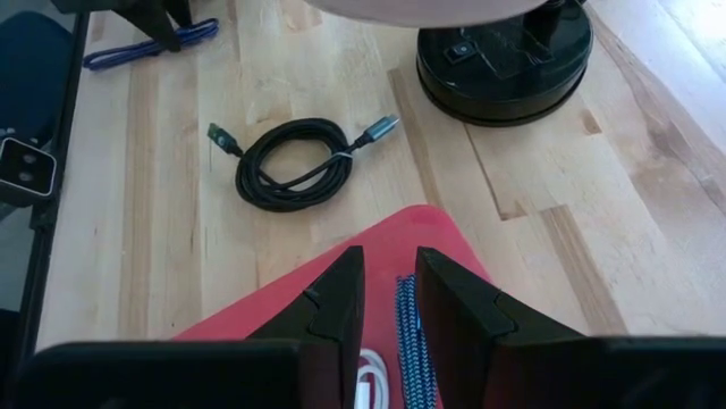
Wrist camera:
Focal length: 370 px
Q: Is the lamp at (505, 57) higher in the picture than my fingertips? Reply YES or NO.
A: YES.
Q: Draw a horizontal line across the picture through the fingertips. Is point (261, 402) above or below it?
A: In the picture, point (261, 402) is below the fingertips.
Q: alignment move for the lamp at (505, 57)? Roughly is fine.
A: Roughly 9 centimetres to the right and 6 centimetres up.
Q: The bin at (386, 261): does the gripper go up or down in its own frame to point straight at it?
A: In the gripper's frame, the vertical direction toward the bin at (386, 261) is down.
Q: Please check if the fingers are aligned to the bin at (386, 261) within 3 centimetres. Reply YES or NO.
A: NO
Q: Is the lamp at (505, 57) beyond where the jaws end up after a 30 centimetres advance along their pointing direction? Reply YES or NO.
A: NO
